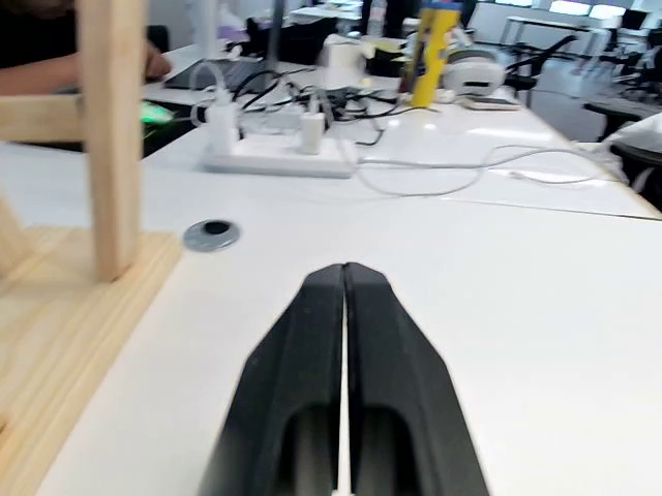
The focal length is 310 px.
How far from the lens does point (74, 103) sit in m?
0.185

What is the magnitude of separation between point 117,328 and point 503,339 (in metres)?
0.291

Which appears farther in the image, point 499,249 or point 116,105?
point 499,249

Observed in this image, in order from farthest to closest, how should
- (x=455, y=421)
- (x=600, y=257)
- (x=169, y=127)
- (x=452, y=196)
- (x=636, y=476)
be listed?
1. (x=169, y=127)
2. (x=452, y=196)
3. (x=600, y=257)
4. (x=636, y=476)
5. (x=455, y=421)

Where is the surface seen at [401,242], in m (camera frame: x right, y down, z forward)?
(0.072, -0.022, 0.352)

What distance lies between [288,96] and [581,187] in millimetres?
649

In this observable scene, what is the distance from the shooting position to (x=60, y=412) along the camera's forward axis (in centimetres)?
17.5

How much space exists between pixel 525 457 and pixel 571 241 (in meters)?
0.282

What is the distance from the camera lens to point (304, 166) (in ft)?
1.503

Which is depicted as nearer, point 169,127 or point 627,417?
point 627,417

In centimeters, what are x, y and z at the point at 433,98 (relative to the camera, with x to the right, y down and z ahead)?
(24.6, -41.8, 80.5)

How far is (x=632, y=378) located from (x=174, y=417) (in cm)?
32.5

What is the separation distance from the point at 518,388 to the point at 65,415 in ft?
0.944

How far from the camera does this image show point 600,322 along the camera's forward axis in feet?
0.903

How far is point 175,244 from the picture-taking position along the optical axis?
312mm

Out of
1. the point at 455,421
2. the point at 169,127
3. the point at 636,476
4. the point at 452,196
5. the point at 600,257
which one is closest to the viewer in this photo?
the point at 455,421

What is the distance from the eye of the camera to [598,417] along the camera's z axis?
21.0 centimetres

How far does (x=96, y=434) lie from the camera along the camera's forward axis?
0.607ft

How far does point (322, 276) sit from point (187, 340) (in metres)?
0.192

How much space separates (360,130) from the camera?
24.97 inches

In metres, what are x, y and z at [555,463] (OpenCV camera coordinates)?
(0.131, 0.121, 0.188)

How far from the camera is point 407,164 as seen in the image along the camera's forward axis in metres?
0.519

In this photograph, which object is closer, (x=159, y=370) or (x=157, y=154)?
(x=159, y=370)
